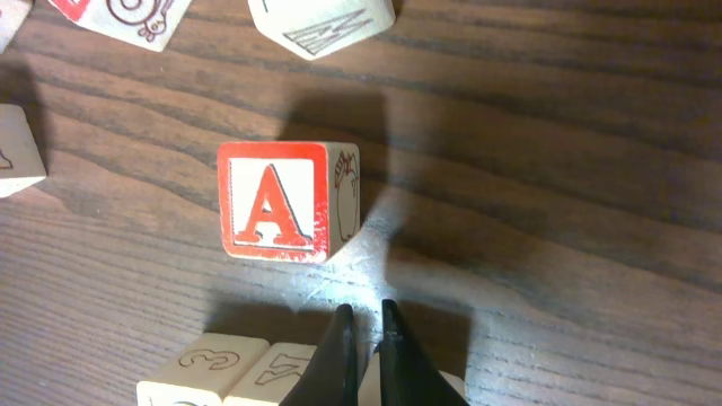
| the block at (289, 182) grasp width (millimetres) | 38 |
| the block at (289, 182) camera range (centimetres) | 9 |
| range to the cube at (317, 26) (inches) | 4 |
